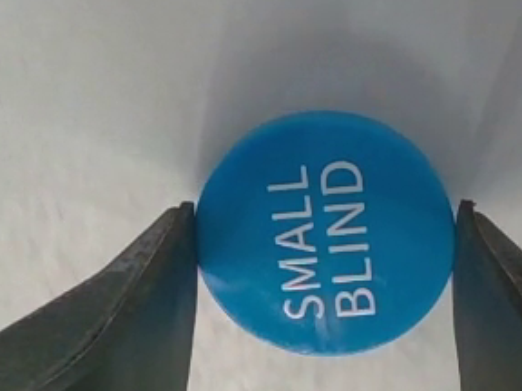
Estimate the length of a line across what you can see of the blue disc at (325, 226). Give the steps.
Physical size ≈ 4.6 cm
Edge pixels: (325, 113), (325, 353)
Apparent size = 353 − 113 = 240 px
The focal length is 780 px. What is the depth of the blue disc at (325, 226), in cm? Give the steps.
Depth = focal length × physical size ÷ apparent size = 780 × 4.6 ÷ 240 = 14.9 cm
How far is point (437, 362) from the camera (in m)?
0.172
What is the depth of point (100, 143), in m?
0.156
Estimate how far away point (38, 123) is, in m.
0.155
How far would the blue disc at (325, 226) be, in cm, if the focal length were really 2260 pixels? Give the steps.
Depth = focal length × physical size ÷ apparent size = 2260 × 4.6 ÷ 240 = 43.3 cm
